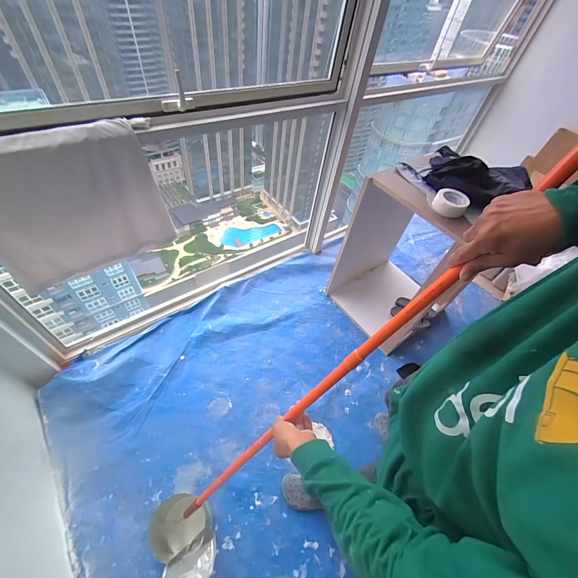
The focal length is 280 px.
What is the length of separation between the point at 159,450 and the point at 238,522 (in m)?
0.405

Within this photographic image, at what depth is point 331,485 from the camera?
0.402 metres

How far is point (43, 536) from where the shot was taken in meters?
0.939

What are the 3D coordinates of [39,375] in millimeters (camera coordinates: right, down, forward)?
(-1054, 366, 1197)

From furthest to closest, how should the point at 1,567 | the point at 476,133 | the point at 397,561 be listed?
the point at 476,133
the point at 1,567
the point at 397,561

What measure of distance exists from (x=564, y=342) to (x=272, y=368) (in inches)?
49.23

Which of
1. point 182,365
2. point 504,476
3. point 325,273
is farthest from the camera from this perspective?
point 325,273

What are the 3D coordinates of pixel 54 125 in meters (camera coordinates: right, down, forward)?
(-0.673, -0.469, 0.813)

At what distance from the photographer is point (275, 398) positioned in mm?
1298

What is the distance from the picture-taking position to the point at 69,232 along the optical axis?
952 millimetres

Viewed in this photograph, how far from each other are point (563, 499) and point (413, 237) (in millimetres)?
2201

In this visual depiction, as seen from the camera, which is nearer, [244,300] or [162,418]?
[162,418]

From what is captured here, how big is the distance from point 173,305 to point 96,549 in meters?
0.979

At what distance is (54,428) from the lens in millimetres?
1127

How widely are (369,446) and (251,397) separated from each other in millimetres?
554

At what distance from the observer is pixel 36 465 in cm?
103.7

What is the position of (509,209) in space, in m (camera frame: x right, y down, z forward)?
(0.267, -0.096, 0.342)

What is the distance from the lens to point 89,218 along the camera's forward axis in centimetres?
96.0

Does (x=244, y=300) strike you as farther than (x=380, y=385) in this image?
Yes

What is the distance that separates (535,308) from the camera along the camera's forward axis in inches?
10.69

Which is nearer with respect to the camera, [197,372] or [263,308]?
[197,372]

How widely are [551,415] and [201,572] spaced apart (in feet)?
3.146

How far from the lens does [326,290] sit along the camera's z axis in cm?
166.9
